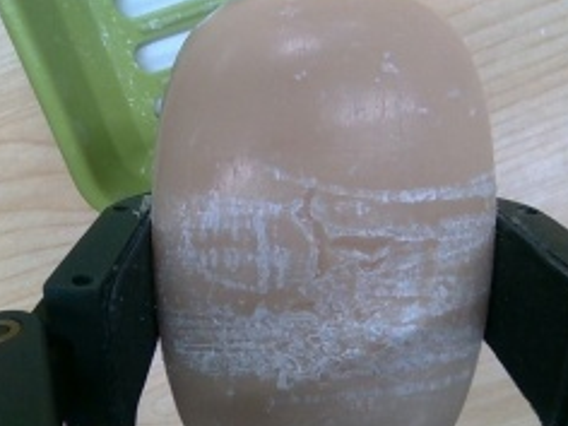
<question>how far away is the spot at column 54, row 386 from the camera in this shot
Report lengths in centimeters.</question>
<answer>6.0 cm</answer>
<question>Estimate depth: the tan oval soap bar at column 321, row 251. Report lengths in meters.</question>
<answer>0.069 m</answer>
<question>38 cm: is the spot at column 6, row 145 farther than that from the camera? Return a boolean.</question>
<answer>false</answer>
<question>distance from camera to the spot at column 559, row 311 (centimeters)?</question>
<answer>7.1 cm</answer>
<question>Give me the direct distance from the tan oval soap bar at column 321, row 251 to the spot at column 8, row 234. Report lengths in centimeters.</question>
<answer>17.0 cm</answer>
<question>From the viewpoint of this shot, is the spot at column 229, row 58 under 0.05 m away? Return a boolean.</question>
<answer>false</answer>
